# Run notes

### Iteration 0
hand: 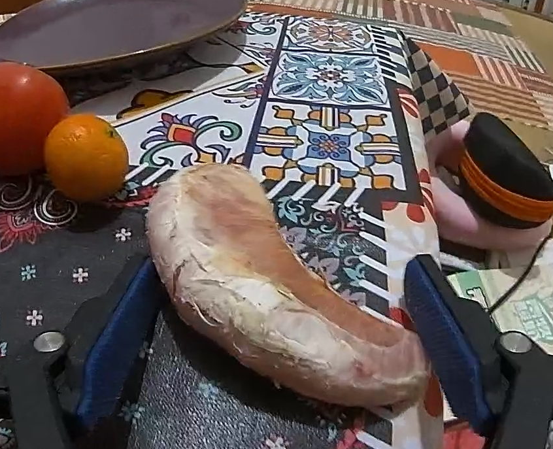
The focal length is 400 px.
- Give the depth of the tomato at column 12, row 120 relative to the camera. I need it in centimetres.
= 12.5
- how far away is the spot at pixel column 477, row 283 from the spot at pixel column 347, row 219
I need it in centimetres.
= 24.0

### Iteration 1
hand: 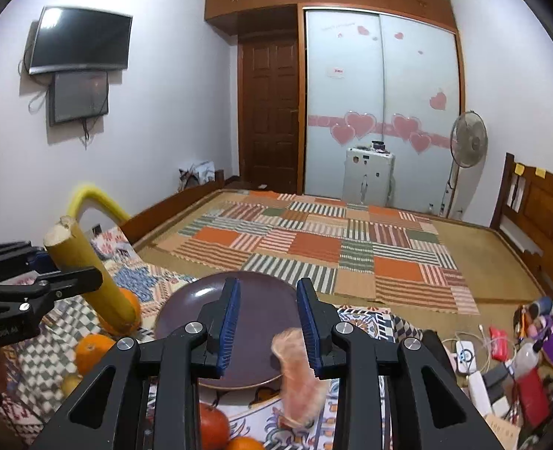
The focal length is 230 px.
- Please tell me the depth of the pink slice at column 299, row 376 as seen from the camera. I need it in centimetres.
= 17.1
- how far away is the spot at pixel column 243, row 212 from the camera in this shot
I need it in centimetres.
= 111.9
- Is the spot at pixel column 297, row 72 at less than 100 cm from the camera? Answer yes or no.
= No.
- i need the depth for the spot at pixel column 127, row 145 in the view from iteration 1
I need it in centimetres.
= 127.0

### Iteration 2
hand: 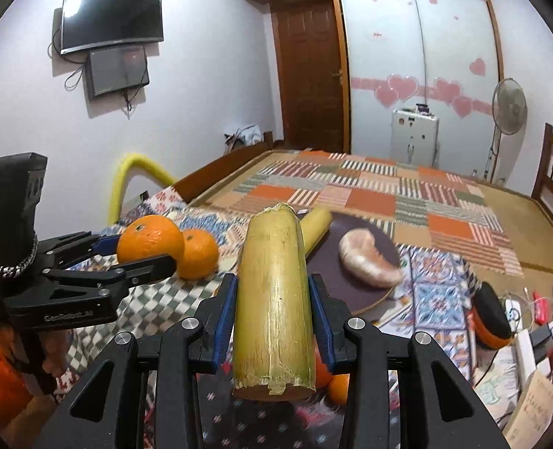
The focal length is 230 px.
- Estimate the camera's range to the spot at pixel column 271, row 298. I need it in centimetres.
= 9.5
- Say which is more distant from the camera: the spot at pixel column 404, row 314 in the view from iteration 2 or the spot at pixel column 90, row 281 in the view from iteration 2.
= spot at pixel column 404, row 314 in the view from iteration 2

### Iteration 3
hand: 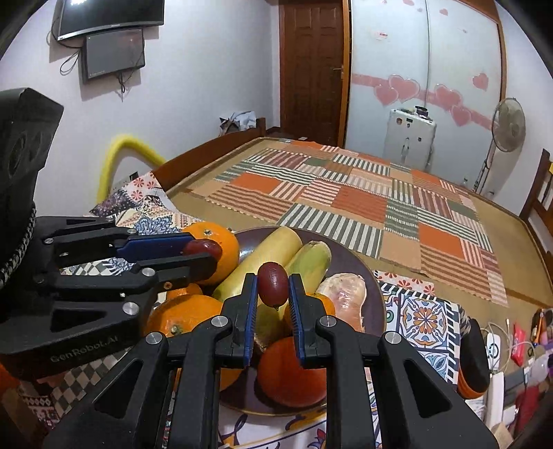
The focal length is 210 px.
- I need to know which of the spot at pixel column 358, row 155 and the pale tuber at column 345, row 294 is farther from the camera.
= spot at pixel column 358, row 155
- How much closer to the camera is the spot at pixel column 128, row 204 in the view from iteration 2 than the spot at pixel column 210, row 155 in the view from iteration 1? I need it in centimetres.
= 118.0
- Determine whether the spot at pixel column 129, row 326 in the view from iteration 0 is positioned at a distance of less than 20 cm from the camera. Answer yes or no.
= Yes.
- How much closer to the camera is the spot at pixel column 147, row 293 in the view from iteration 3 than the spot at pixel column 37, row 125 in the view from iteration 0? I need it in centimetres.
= 4.9
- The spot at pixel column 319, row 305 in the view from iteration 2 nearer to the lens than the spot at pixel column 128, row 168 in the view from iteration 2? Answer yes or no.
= Yes.
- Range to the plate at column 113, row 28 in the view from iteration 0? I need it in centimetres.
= 25.0
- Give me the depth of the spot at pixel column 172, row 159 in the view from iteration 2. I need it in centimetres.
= 145.2
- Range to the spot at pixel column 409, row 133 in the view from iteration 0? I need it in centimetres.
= 18.7
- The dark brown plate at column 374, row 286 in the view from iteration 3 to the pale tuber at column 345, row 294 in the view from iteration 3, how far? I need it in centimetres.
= 3.5
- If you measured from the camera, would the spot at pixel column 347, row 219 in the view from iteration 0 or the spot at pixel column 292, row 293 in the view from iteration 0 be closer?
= spot at pixel column 292, row 293 in the view from iteration 0
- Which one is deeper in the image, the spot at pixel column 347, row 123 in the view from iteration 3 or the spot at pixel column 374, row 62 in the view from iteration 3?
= spot at pixel column 347, row 123 in the view from iteration 3
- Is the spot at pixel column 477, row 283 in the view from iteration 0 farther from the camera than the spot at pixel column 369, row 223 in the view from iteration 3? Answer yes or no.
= No.
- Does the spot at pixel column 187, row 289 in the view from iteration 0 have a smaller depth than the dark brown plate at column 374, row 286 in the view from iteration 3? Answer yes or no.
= Yes.
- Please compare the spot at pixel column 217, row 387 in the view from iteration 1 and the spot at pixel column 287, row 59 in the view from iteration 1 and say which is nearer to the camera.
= spot at pixel column 217, row 387 in the view from iteration 1
